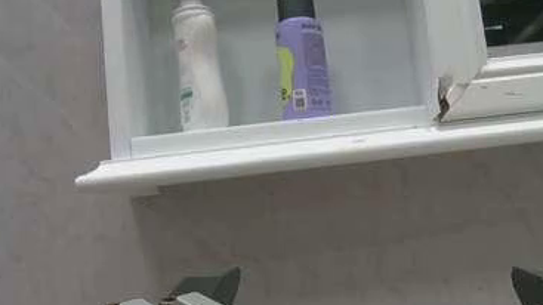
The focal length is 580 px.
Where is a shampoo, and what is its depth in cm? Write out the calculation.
Location: (302, 57)
Endpoints: (278, 56), (324, 51)
Apparent size = √((324 - 278)² + (56 - 51)²) = 46 px
Physical size ≈ 4.1 cm
Distance = focal length · physical size / apparent size = 580 · 4.1 / 46 = 51.7 cm
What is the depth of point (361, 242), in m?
0.582
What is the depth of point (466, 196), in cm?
59.1
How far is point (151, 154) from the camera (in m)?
0.485
